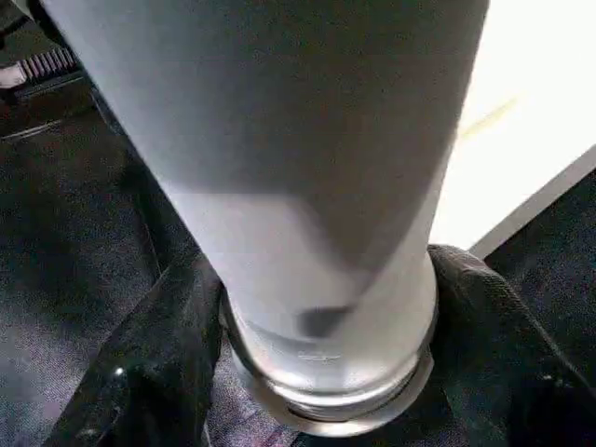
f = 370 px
**Question:** Less than 18 centimetres between the lens and the spot at pixel (x=562, y=297)? Yes or no?
**Answer:** Yes

**Question:** Measured from the camera, is the spot at pixel (x=532, y=272) farther than the spot at pixel (x=263, y=371)? Yes or no?
**Answer:** Yes

**Question:** Measure how much further back the spot at pixel (x=576, y=311) is relative to the spot at pixel (x=318, y=399).
**Answer:** 5.3 centimetres

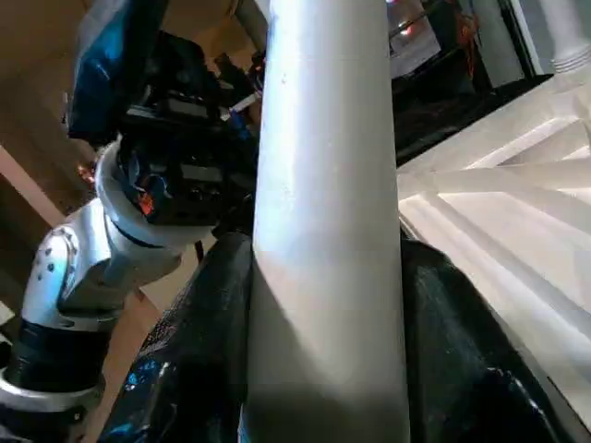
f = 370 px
**Question:** Less than 20 centimetres between the lens and the tube at (x=322, y=230)? Yes or no?
**Answer:** Yes

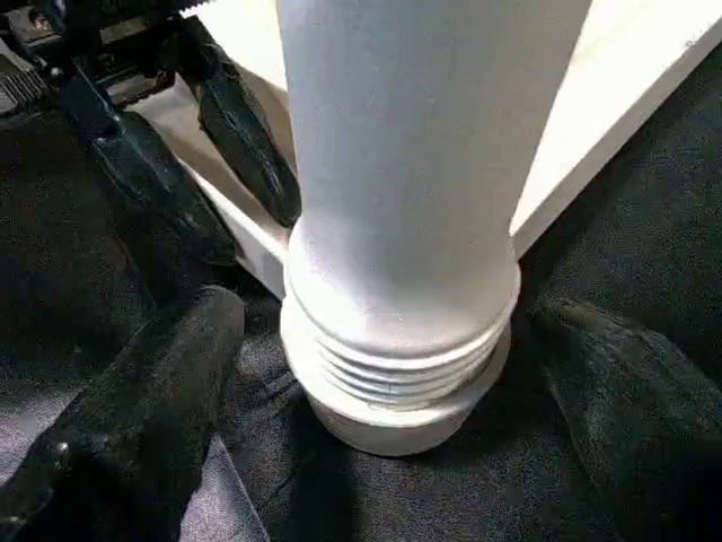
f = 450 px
**Question:** Less than 10 centimetres between the lens and the spot at pixel (x=75, y=382)? Yes or no?
**Answer:** No

